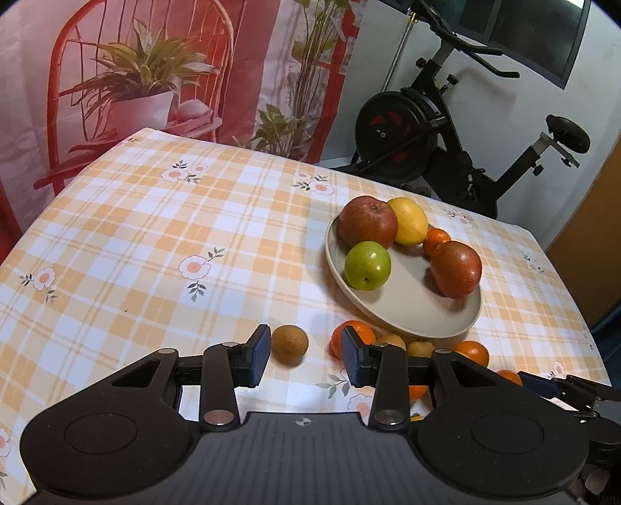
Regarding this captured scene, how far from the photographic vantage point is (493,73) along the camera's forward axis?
95.7 cm

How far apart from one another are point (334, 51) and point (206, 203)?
2.473ft

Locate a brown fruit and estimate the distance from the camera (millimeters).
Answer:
(290,343), 211 millimeters

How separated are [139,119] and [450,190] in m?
1.246

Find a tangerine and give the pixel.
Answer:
[436,241]

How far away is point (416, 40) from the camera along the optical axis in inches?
46.36

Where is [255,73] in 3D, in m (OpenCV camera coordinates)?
(-0.121, -0.480, 0.613)

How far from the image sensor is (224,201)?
1.136 feet

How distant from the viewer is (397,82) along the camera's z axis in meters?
1.370

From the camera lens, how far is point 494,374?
0.070 meters

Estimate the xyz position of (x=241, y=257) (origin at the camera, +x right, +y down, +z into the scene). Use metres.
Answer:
(-0.062, -0.006, 0.288)

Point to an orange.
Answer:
(363, 331)

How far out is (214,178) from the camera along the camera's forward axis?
37.5 centimetres

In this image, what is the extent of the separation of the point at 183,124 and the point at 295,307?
527mm

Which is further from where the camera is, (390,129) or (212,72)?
(390,129)

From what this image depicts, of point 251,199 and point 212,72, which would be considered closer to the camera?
point 251,199

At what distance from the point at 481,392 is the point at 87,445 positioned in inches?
3.86

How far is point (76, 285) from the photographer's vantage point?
21.3 cm

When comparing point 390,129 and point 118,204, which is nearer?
point 118,204

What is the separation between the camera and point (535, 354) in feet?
0.908
